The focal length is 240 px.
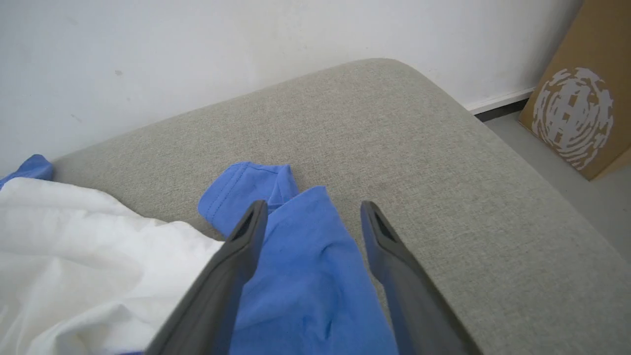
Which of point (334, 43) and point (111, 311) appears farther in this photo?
point (334, 43)

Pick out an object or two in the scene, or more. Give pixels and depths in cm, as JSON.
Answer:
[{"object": "brown cardboard box", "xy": [576, 113], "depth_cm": 51.8}]

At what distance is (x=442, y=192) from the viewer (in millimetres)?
201

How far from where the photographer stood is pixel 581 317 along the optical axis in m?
0.139

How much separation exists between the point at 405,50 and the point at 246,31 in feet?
1.022

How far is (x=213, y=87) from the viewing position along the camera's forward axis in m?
0.451

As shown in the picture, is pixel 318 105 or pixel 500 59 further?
pixel 500 59

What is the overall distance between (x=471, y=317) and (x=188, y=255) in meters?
0.194

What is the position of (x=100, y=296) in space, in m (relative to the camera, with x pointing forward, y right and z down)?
(0.175, -0.158, 0.088)

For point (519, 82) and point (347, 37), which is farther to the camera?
point (519, 82)

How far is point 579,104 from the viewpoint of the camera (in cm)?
50.6

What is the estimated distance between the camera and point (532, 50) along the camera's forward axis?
57.1 cm

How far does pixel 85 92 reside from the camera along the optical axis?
1.311 ft

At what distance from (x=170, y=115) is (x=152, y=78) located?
7.7 centimetres

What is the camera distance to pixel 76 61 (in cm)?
36.3

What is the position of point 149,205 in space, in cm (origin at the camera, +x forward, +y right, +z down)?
(23.1, -15.7, 2.7)

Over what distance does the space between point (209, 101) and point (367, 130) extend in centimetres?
34.7

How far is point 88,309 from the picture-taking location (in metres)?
0.165
